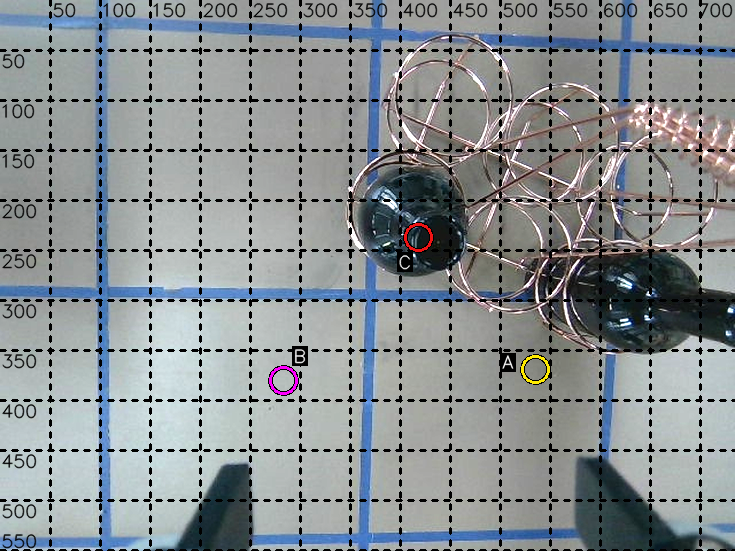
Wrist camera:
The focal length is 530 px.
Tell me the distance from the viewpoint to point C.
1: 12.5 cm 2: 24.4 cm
2: 24.4 cm
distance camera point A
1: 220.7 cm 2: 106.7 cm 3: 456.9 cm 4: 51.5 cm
4: 51.5 cm
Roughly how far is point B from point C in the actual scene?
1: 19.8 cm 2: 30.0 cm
2: 30.0 cm
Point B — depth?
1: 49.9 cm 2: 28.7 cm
1: 49.9 cm
